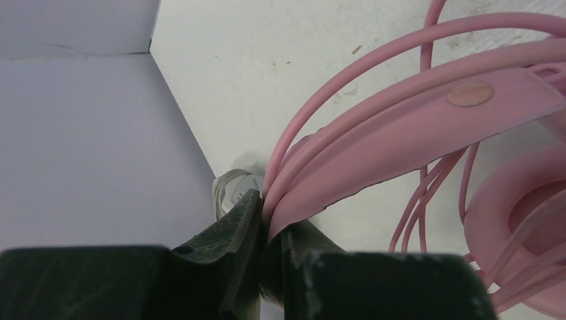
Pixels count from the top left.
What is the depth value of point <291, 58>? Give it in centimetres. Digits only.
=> 35.4
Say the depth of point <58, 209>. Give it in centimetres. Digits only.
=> 46.0
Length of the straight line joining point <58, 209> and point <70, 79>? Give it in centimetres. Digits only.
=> 25.9
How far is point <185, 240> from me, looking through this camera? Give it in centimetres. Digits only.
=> 54.2
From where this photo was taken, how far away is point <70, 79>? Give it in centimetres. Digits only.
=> 55.4
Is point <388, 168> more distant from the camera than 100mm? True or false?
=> false
